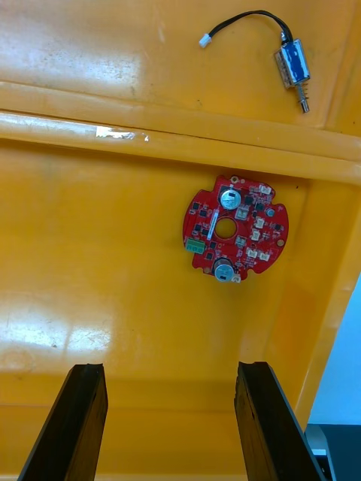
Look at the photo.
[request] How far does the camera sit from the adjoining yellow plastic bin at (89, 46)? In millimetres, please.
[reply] 217 mm
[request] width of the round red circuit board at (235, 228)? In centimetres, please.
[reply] 9 cm
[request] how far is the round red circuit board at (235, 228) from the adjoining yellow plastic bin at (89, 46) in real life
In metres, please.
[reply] 0.18 m
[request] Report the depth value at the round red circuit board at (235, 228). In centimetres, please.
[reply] 26 cm
